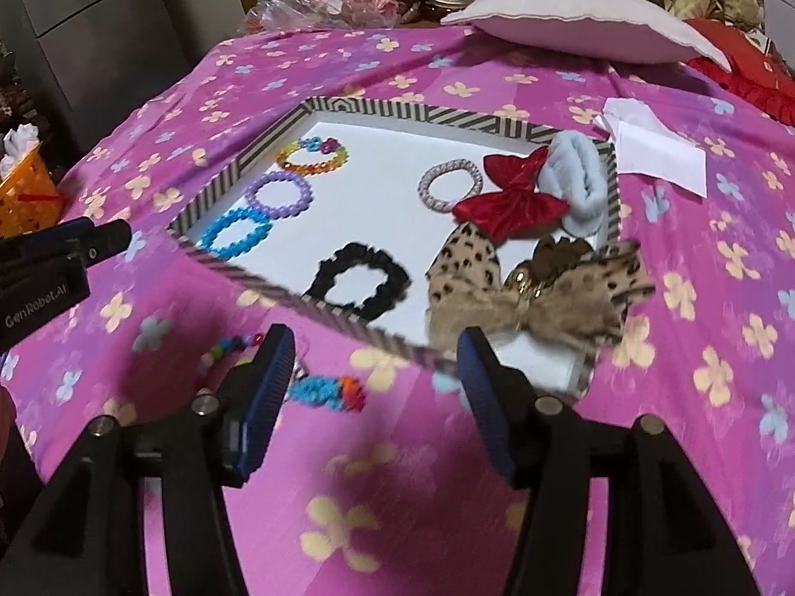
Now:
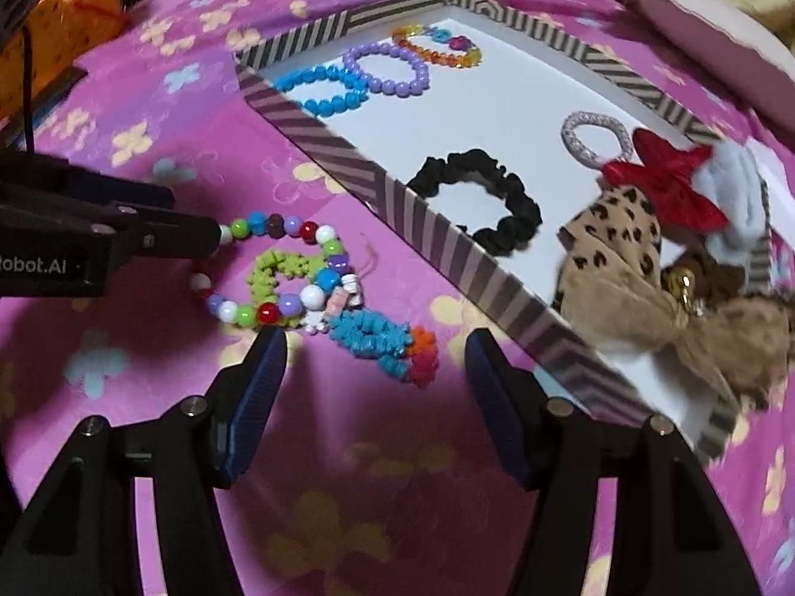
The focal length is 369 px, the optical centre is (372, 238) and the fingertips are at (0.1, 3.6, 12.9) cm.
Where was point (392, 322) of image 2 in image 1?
[327, 378]
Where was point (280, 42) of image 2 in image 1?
[196, 203]
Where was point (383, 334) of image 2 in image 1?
[322, 387]
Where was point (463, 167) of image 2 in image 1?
[346, 258]
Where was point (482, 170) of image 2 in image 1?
[359, 256]
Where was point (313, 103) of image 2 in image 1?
[234, 245]
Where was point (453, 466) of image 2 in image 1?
[396, 455]
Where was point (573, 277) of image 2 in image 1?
[432, 309]
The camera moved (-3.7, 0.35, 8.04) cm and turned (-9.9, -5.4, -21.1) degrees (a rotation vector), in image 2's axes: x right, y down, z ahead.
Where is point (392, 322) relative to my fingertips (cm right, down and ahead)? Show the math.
Same point in image 1: (327, 378)
Lens distortion: too large to triangulate
Depth ~ 13.8 cm
Right of the camera = (x - centre x) * depth / focal length = (392 - 372) * 13.8 / 369 = 0.7 cm
Down from the camera = (y - centre y) * depth / focal length = (322 - 238) * 13.8 / 369 = 3.1 cm
Offset = (right, down, depth) - fingertips = (0.7, 3.1, 13.8) - (0.1, 3.6, 12.9) = (0.6, -0.5, 0.9) cm
Between the fingers? maybe
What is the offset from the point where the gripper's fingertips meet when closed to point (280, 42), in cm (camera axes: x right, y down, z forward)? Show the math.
Same point in image 1: (196, 203)
Lens distortion: too large to triangulate
Depth ~ 22.7 cm
Right of the camera ~ -6.4 cm
Down from the camera ~ -13.7 cm
Offset = (right, down, depth) - fingertips = (-6.4, -13.7, 22.7) - (0.1, 3.6, 12.9) = (-6.5, -17.3, 9.8) cm
Between the fingers? no
